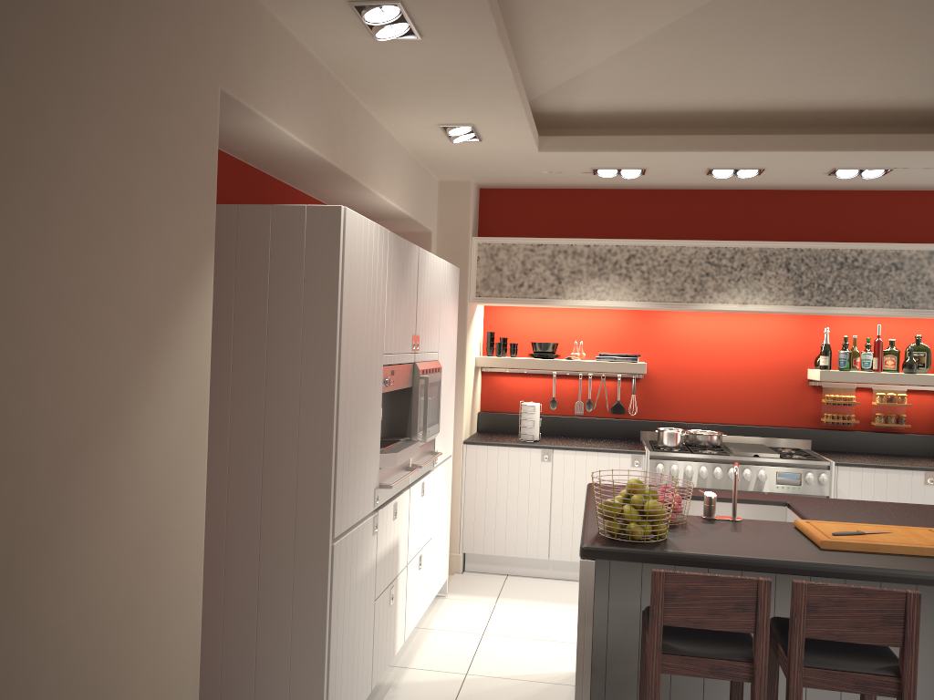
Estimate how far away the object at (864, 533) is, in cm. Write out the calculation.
Edges: (831, 534), (890, 531)
Real size: about 23.4 cm
Size in the image = sqrt((890 - 831)^2 + (534 - 531)^2) = 59 px
Focal length: about 810 px
Depth = focal length * real size / size in the image = 810 * 23.4 / 59 = 321.3 cm
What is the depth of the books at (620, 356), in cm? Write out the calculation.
Edges: (597, 355), (640, 357)
Real size: about 34.9 cm
Size in the image = sqrt((640 - 597)^2 + (357 - 355)^2) = 43 px
Depth = focal length * real size / size in the image = 810 * 34.9 / 43 = 657.4 cm
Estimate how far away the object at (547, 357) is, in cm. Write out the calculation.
Edges: (532, 357), (559, 357)
Real size: about 22.7 cm
Size in the image = 559 - 532 = 27 px
Depth = focal length * real size / size in the image = 810 * 22.7 / 27 = 681.0 cm
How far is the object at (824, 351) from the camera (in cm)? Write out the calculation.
Edges: (826, 327), (825, 369)
Real size: about 33.1 cm
Size in the image = sqrt((826 - 825)^2 + (369 - 327)^2) = 42 px
Depth = focal length * real size / size in the image = 810 * 33.1 / 42 = 638.4 cm
